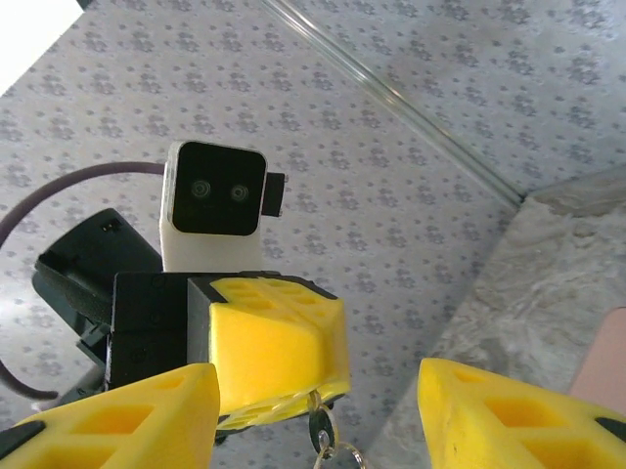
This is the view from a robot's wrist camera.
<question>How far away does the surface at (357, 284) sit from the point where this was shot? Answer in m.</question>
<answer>Close to 0.775 metres.</answer>
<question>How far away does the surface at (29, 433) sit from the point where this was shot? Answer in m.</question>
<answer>Close to 0.062 metres.</answer>
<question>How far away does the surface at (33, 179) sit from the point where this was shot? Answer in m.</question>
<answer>Close to 0.690 metres.</answer>
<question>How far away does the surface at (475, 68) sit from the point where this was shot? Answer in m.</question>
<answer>Close to 0.614 metres.</answer>
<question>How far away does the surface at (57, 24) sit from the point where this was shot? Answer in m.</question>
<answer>Close to 0.745 metres.</answer>
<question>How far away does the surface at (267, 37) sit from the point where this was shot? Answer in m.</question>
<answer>Close to 0.787 metres.</answer>
